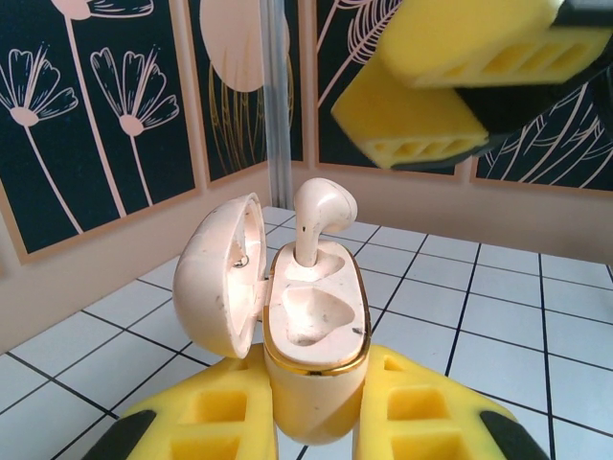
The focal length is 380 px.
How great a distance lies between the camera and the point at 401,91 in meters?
0.134

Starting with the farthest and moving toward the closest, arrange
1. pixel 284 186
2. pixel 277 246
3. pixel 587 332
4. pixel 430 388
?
pixel 284 186
pixel 277 246
pixel 587 332
pixel 430 388

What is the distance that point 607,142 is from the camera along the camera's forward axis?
63.5 centimetres

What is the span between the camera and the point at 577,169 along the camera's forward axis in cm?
66.9

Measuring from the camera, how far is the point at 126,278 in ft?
2.039

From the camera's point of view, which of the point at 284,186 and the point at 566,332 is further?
the point at 284,186

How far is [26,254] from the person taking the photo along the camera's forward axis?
47.9 cm

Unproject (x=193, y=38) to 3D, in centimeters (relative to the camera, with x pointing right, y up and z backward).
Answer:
(-19.5, 34.0, -66.2)

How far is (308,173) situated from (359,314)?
0.868 meters

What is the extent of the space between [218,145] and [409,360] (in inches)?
29.05

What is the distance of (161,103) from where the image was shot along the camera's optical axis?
2.051 feet

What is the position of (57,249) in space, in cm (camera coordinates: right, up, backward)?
(-33.7, -2.4, -51.4)

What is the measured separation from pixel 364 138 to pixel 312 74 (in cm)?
78.5

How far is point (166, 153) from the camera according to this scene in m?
0.651

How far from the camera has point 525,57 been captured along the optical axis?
0.319ft

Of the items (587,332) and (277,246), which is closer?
(587,332)

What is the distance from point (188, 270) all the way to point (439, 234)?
0.815 m

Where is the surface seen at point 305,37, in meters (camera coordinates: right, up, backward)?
(0.001, 0.420, -0.815)

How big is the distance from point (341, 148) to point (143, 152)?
43.8 centimetres

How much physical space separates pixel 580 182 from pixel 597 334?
317mm

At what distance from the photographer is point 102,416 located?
0.385 metres

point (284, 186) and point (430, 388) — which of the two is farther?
point (284, 186)

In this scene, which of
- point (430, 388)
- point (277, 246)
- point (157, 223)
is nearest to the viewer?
point (430, 388)
